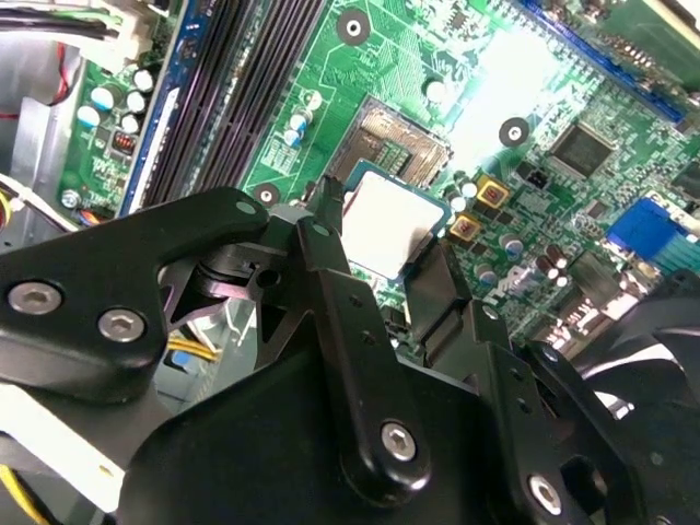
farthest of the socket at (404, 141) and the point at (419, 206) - the socket at (404, 141)
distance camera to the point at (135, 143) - 0.169 m
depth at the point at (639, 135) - 0.174 m
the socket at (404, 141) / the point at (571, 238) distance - 0.093 m
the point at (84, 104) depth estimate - 0.165 m
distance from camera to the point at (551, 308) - 0.221 m
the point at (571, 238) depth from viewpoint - 0.200 m
